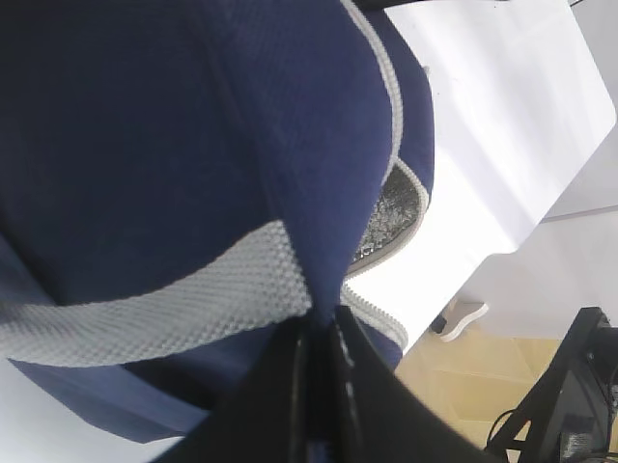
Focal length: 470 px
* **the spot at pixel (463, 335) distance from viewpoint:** 1.50 m
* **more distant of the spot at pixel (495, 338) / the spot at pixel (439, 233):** the spot at pixel (495, 338)
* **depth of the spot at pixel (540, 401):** 0.57 m
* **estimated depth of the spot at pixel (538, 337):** 1.41 m
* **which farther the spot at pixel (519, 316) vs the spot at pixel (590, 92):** the spot at pixel (519, 316)
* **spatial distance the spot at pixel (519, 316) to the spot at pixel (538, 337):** 0.08 m
